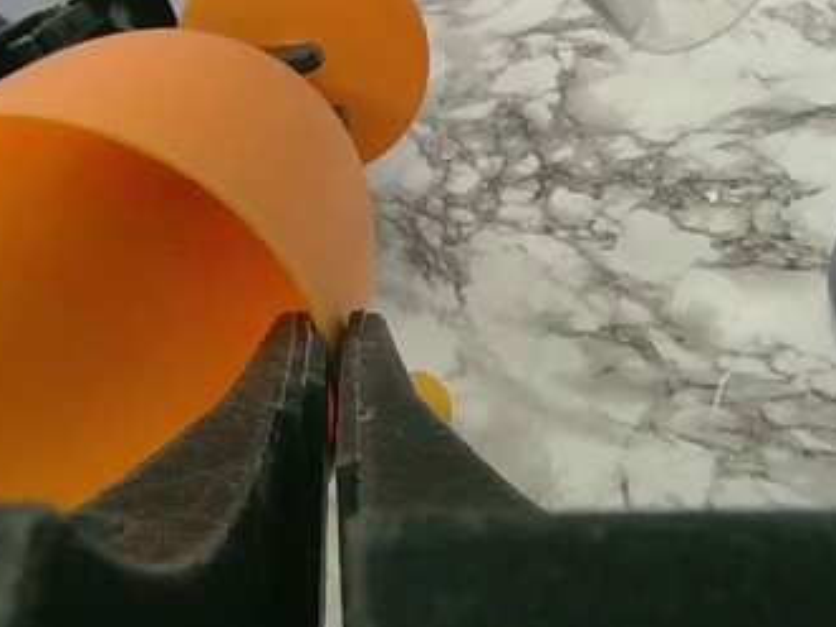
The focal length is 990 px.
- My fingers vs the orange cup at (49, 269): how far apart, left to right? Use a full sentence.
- The sideways correction needed to align the end effector with the orange cup at (49, 269) is 53 millimetres to the left.
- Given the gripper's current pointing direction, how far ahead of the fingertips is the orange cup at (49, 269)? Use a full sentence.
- The fingertips would come level with the orange cup at (49, 269) after a forward move of 26 millimetres.
